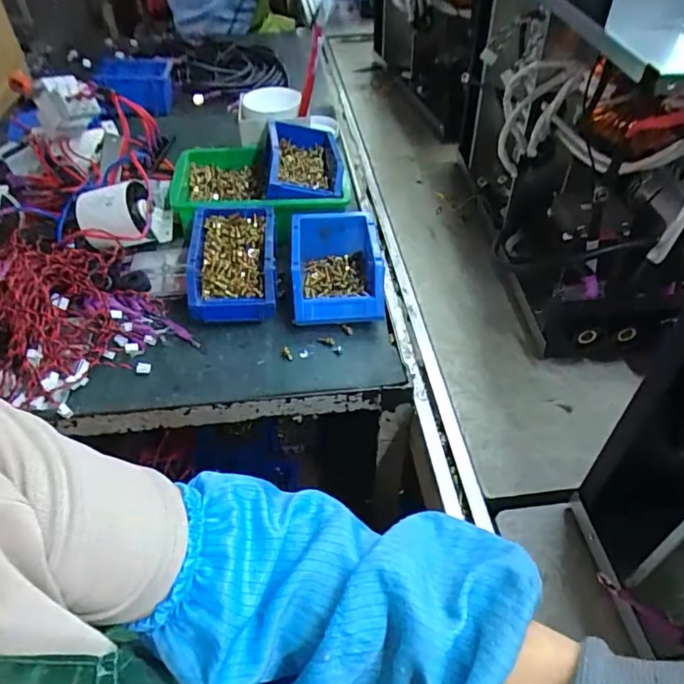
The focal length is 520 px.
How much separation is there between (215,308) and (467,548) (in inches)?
16.48

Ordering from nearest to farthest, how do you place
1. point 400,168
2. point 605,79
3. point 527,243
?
point 605,79 < point 527,243 < point 400,168

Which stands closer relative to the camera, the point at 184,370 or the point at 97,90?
the point at 184,370

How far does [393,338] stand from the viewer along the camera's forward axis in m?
0.629

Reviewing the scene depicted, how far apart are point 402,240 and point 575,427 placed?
395 mm

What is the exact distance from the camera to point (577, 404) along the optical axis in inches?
22.54

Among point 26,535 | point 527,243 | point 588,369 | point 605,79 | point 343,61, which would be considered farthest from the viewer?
point 343,61

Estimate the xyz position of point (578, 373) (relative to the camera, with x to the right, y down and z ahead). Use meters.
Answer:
(0.276, 0.037, 0.608)

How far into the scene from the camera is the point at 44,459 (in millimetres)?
229

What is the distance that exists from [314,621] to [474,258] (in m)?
0.623

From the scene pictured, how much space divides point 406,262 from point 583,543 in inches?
17.35

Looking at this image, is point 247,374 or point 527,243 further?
point 527,243

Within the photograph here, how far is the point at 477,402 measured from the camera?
589 millimetres

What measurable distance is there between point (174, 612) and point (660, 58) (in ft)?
2.009

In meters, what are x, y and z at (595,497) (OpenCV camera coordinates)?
(0.213, 0.131, 0.438)

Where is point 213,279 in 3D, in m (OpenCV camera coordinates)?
(-0.156, -0.076, 0.634)

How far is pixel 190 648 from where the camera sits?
264mm

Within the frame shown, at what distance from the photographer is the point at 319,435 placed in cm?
61.4

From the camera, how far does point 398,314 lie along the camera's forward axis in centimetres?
69.8

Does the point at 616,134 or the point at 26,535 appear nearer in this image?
the point at 26,535

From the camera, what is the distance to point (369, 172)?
924mm

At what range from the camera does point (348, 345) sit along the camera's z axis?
2.050 feet

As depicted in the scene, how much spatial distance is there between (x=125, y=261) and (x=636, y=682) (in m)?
0.709
